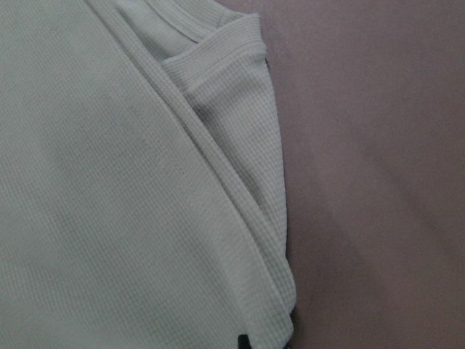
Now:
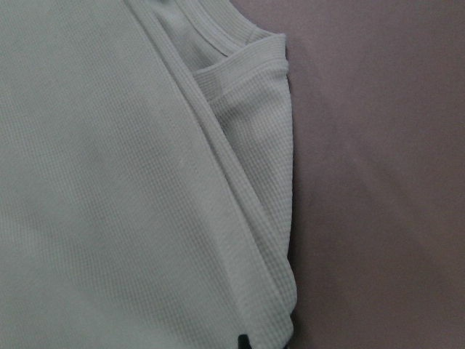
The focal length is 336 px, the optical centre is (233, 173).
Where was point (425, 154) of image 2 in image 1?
[444, 210]
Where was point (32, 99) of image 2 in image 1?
out of view
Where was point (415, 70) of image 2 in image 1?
[432, 113]
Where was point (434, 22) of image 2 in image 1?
[453, 60]
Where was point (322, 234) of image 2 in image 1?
[326, 300]
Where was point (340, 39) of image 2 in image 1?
[347, 74]
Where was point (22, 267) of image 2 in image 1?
out of view
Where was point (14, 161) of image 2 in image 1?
out of view
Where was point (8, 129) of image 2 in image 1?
out of view
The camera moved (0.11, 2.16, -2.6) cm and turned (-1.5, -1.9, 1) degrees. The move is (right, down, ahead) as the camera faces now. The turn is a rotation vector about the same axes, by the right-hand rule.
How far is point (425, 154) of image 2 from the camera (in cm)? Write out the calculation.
Match in image 1: (444, 210)
Lens distortion: small
Corrected for the turn = (444, 210) rotated by (1.5, 1.9, -1) degrees = (460, 198)
Disparity in y = 198 - 154 = 44 px
Pixels from centre = 198 - 173 = 25 px
Depth = (focal length * move down - pixels from centre * move ahead) / disparity = (336 * 2.16 - 25 * (-2.6)) / 44 = (725.76 - (-65)) / 44 = 790.76 / 44 = 18.0 cm
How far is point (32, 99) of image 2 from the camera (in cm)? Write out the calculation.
Match in image 1: out of view, so can't triangulate
Depth by eye: about 23.0 cm
